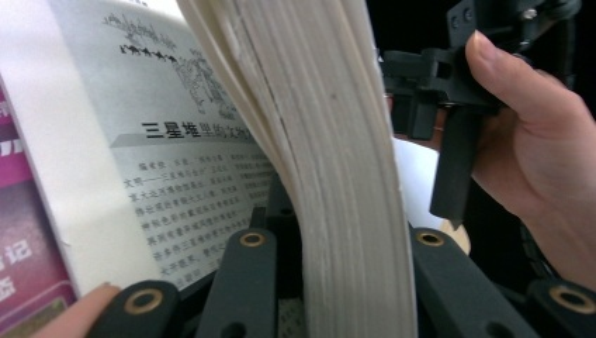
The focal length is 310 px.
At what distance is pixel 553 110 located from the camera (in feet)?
0.519

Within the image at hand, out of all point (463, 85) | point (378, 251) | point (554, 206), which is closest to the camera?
point (378, 251)

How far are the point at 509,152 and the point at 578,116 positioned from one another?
0.147ft

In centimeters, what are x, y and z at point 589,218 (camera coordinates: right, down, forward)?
(18.0, 3.1, 18.6)

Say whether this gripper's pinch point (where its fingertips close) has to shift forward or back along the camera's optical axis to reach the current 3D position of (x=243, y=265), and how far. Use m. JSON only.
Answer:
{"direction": "back", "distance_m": 0.047}

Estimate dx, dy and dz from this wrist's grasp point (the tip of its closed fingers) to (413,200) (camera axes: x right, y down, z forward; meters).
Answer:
(0.104, 0.023, 0.185)

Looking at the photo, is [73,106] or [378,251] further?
[73,106]

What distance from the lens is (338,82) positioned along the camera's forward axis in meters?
0.060

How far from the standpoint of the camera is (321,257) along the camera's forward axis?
2.72 inches

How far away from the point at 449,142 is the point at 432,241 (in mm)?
155

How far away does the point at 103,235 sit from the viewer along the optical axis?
0.266 feet

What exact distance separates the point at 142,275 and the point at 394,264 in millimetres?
68

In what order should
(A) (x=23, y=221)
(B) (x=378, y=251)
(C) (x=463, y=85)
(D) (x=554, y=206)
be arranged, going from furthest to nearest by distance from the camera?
(D) (x=554, y=206) → (C) (x=463, y=85) → (A) (x=23, y=221) → (B) (x=378, y=251)

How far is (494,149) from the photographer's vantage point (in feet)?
0.685

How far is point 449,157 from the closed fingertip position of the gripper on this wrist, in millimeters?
135

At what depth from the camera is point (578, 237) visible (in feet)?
0.647

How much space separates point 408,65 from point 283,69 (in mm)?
121

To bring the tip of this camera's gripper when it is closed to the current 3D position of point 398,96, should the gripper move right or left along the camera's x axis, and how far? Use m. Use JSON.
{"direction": "right", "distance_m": 0.063}

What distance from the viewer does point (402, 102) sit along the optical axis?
0.216 meters

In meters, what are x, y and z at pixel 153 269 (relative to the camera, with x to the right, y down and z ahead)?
(-0.042, 0.029, 0.088)

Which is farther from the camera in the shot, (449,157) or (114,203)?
(449,157)

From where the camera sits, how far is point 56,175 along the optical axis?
79 millimetres

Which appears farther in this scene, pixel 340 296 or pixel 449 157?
pixel 449 157

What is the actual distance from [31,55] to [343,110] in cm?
9.2

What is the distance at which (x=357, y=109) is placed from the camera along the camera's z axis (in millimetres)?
60

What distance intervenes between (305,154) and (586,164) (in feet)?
0.625

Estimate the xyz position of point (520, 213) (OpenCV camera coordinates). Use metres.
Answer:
(0.160, 0.032, 0.216)
